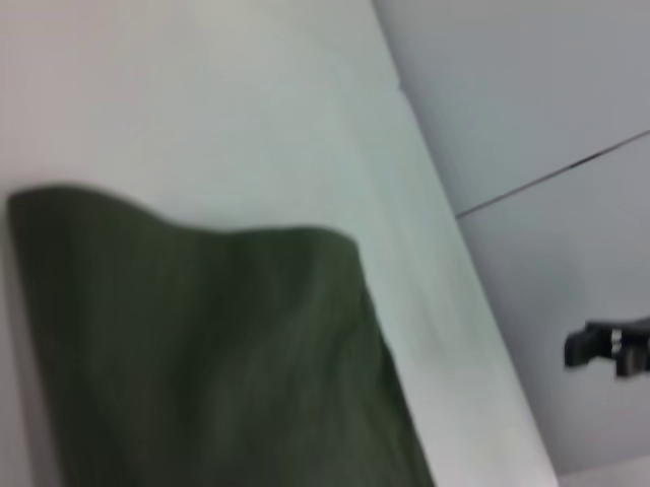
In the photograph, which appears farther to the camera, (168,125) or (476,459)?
(476,459)

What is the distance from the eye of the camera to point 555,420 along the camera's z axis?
33.44 inches

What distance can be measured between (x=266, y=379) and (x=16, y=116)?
0.558 ft

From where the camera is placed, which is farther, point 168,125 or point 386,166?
point 386,166

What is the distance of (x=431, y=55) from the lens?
3.028ft

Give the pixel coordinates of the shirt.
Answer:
[204,355]

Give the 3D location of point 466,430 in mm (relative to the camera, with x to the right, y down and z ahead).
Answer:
(144, 178, 604)

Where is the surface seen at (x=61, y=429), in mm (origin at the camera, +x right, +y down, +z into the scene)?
(-96, 69, 235)

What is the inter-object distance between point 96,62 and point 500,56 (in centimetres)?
67.1

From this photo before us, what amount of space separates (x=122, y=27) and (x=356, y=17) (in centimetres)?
52.3

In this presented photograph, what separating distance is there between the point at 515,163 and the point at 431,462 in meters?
0.501

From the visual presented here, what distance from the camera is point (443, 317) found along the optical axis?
26.63 inches

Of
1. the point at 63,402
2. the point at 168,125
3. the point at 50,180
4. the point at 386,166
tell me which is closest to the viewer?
the point at 63,402

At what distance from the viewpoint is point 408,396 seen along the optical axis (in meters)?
0.524

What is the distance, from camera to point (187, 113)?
0.401m

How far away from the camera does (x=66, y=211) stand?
26.5 cm

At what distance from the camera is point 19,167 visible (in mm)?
276

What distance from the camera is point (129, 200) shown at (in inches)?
12.77
